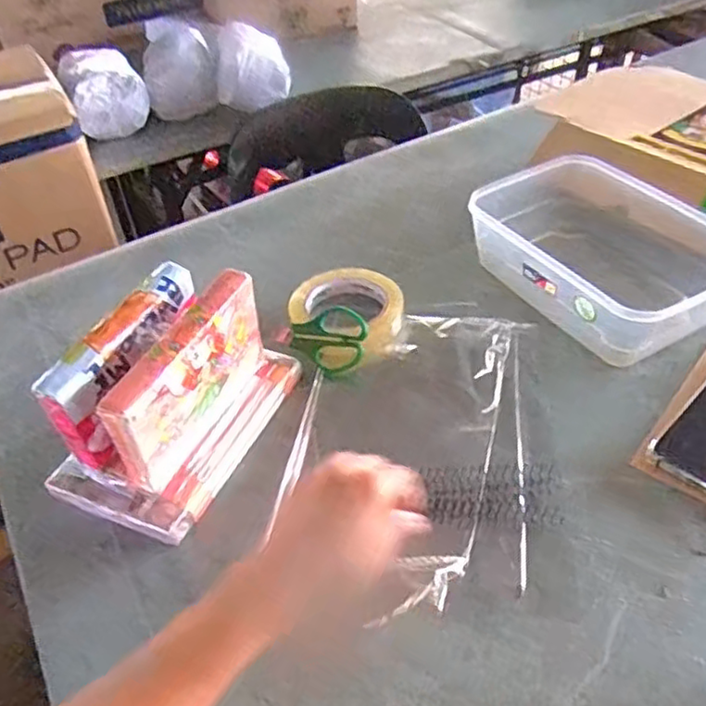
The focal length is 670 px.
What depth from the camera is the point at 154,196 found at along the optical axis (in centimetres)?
138.8

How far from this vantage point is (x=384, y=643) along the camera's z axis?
16.03 inches

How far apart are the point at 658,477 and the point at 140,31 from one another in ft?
5.617

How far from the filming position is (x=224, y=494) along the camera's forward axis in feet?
1.701

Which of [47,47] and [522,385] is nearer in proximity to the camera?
[522,385]

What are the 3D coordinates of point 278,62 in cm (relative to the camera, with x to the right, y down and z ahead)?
(-14.0, -54.5, 125.2)

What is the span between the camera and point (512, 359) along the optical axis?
579mm

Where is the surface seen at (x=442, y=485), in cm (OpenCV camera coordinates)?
(6.5, 9.7, 48.9)

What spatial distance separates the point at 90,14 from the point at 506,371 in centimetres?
158.4

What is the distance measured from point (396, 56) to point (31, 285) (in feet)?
3.850

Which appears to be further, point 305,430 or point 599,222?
point 599,222

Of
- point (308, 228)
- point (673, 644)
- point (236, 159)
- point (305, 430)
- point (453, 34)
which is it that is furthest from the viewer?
point (453, 34)

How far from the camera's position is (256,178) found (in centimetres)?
127.0

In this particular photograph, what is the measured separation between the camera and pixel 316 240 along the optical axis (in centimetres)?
74.7

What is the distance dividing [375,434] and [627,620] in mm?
214

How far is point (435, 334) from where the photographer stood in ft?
1.998

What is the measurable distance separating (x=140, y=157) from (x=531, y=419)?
1049 millimetres

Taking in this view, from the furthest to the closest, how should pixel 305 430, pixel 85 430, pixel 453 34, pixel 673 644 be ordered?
pixel 453 34, pixel 305 430, pixel 85 430, pixel 673 644

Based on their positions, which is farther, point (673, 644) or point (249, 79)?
point (249, 79)

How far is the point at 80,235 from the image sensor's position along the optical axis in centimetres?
112.7

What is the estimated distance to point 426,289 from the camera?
0.666 metres

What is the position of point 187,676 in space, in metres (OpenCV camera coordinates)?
(-0.080, 0.157, 0.324)

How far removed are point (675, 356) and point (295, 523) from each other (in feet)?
1.272
